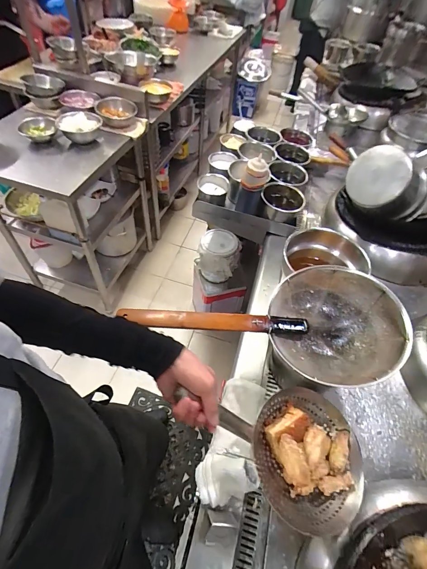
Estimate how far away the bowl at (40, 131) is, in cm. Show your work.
Endpoints: (17, 129), (57, 129)
True size ≈ 16.1 cm
Size in pixels = 57 - 17 = 40 px
Focal length ≈ 300 px
Depth = focal length * true size / size in pixels = 300 * 16.1 / 40 = 120.8 cm
